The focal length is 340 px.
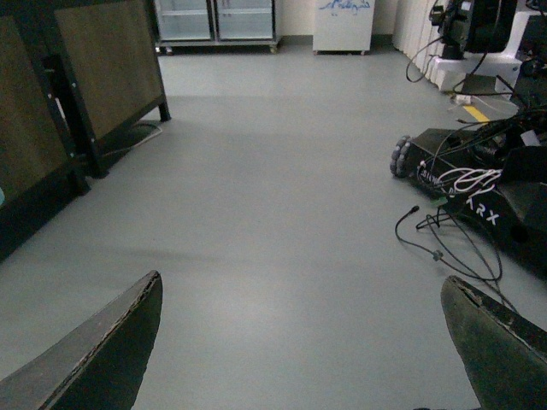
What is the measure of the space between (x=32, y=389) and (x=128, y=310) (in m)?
0.023

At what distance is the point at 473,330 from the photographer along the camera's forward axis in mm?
85

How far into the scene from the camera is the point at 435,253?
831mm

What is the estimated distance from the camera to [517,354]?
2.85 inches

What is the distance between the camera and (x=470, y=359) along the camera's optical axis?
87 mm

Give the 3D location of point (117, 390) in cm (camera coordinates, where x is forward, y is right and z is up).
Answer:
(7.6, -3.5, -4.1)

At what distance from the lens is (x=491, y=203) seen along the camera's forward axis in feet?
2.621

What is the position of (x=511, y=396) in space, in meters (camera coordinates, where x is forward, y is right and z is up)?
(0.075, 0.053, -0.041)

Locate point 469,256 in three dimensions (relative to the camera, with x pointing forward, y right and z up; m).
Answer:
(0.836, 0.485, -0.118)

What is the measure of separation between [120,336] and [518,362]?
8.7 cm

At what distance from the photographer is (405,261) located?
82.8 cm

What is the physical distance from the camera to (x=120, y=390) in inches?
3.06

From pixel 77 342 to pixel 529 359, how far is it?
3.66 inches

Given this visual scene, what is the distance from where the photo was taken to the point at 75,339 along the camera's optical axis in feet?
0.231

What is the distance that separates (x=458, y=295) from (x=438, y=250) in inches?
33.22

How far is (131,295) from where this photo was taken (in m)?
0.084
